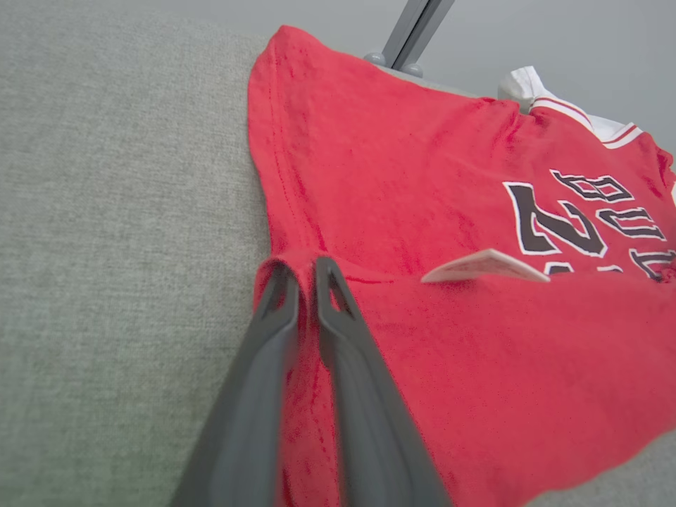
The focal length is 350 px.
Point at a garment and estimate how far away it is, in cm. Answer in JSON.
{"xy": [552, 370], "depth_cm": 13.5}
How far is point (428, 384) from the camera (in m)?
0.12
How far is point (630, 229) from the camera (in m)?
0.23
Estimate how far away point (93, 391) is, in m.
0.09
